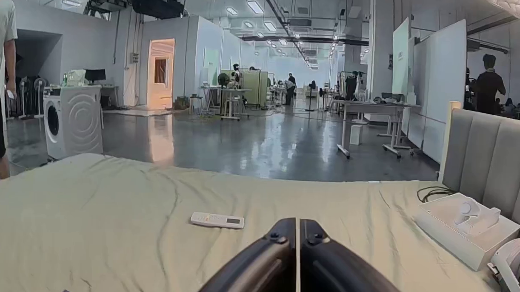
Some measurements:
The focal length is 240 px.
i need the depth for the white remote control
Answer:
64.5 cm.
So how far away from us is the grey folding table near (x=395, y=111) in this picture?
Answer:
335.5 cm.
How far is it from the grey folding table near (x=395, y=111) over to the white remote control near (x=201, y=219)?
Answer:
324.8 cm.
